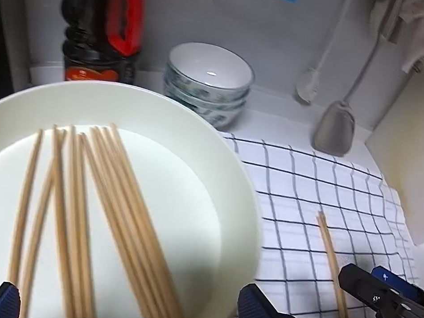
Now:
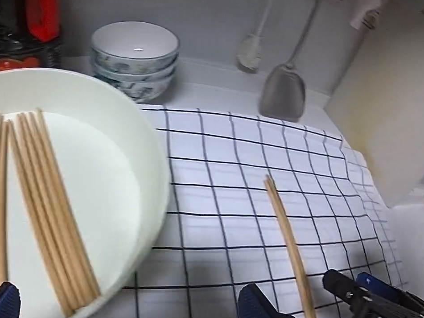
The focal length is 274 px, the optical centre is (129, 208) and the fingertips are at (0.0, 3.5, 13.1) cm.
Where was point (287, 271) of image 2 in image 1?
[332, 303]
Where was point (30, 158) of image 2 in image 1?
[110, 176]
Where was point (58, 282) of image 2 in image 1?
[149, 313]
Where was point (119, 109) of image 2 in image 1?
[202, 138]
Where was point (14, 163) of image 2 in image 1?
[92, 179]
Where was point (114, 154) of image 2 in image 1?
[193, 183]
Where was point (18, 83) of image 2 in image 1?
[97, 96]
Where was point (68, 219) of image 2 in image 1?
[156, 248]
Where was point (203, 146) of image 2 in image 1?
[267, 179]
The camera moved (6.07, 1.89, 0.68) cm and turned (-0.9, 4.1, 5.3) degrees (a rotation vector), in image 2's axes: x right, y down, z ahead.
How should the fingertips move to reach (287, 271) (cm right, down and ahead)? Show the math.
Match in image 1: (332, 303)
Lens distortion: too large to triangulate
Depth ~ 25.6 cm
Right of the camera ~ 17.1 cm
Down from the camera ~ 6.8 cm
From the fingertips = (right, down, depth) - fingertips = (17.1, 6.8, 25.6) - (0.0, 3.5, 13.1) = (17.1, 3.3, 12.5) cm
Would the fingertips close on that exact spot? no
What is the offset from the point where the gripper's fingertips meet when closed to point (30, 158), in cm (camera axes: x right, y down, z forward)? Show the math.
Match in image 1: (110, 176)
Lens distortion: too large to triangulate
Depth ~ 26.9 cm
Right of the camera ~ -10.2 cm
Down from the camera ~ -5.2 cm
From the fingertips = (right, down, depth) - fingertips = (-10.2, -5.2, 26.9) - (0.0, 3.5, 13.1) = (-10.2, -8.7, 13.8) cm
Would the fingertips close on that exact spot? no
